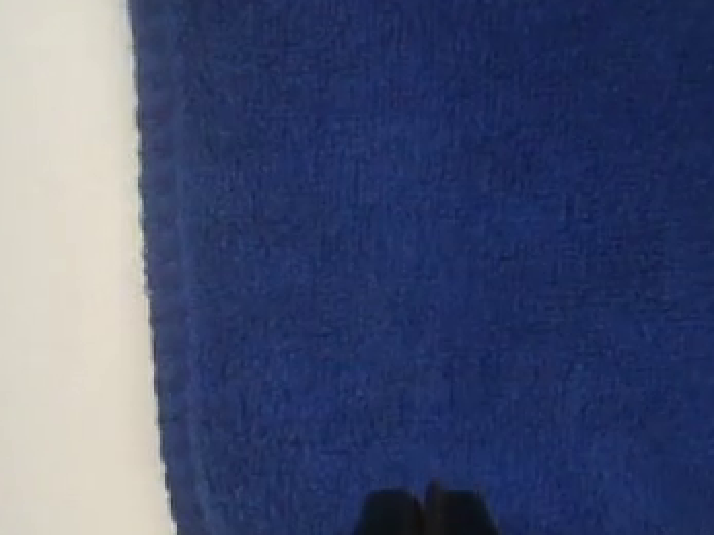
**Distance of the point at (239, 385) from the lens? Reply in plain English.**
It's roughly 15.6 centimeters from the lens.

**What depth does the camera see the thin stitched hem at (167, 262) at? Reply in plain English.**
Estimated at 15.6 centimeters.

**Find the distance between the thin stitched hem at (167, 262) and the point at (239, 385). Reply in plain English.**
Somewhere around 2.2 centimeters.

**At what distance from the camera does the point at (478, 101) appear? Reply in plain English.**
It's about 14.8 centimeters away.

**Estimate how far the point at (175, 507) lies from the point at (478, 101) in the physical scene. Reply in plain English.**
That's roughly 7.8 centimeters.

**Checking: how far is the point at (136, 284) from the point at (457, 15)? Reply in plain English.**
About 6.3 centimeters, straight-line.

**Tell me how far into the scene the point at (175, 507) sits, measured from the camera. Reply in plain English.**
Roughly 16.1 centimeters from the viewpoint.

